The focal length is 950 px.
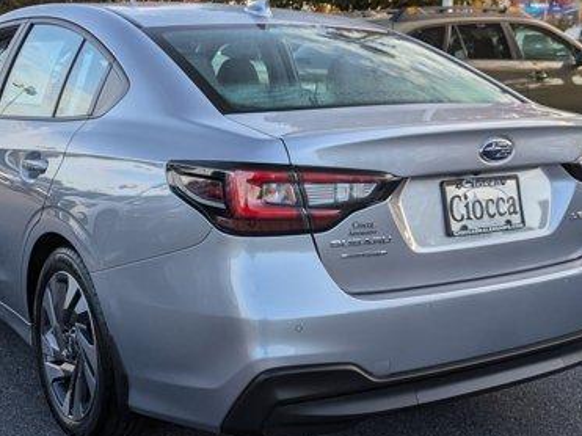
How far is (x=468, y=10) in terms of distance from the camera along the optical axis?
10173 millimetres

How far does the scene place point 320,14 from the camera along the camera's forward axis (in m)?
4.44

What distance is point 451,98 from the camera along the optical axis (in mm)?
3524

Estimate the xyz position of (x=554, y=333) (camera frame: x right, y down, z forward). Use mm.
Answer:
(858, 375, 3094)

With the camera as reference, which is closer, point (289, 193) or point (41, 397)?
point (289, 193)

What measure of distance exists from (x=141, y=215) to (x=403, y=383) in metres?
0.95

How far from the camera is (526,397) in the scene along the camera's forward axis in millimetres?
3872

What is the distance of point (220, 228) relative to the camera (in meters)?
2.68

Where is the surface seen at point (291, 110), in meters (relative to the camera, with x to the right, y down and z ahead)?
(0.00, -0.35, 3.10)

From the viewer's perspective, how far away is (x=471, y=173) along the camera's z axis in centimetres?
291

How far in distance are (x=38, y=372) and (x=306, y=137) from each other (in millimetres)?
1759

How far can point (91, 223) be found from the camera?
317 centimetres

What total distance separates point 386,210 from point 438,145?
0.27 meters

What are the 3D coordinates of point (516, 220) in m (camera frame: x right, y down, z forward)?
(0.72, 0.01, 3.03)

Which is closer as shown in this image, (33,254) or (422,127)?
(422,127)

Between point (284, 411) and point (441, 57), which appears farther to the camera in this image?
point (441, 57)

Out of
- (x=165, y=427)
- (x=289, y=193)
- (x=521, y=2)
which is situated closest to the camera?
(x=289, y=193)

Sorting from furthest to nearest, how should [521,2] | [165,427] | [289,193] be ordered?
[521,2]
[165,427]
[289,193]

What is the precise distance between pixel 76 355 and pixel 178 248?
89 centimetres

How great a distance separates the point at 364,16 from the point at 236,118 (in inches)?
292

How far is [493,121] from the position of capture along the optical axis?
3.04m

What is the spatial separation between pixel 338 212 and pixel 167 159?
22.8 inches

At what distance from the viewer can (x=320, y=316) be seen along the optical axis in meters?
2.65
